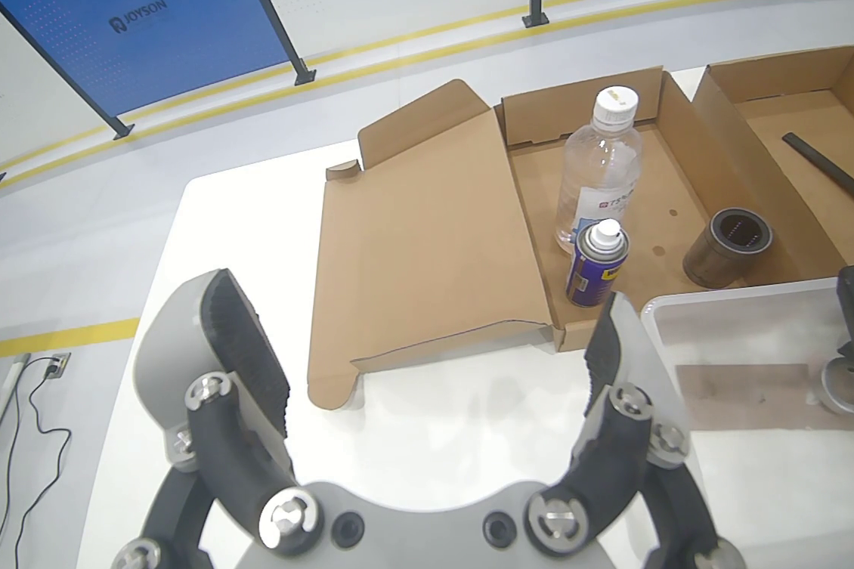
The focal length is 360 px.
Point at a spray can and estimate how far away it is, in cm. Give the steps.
Pixel: (598, 263)
Endpoints: (572, 259), (620, 267)
Span in the image = √((620 - 572)² + (267 - 259)²) = 49 px
True span ≈ 4.0 cm
Distance = focal length × true span / span in the image = 360 × 4.0 / 49 = 29.4 cm
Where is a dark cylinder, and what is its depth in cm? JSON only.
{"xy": [730, 244], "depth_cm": 30.8}
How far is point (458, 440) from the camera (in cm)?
34.7
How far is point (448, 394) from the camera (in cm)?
36.9
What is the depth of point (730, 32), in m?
1.711
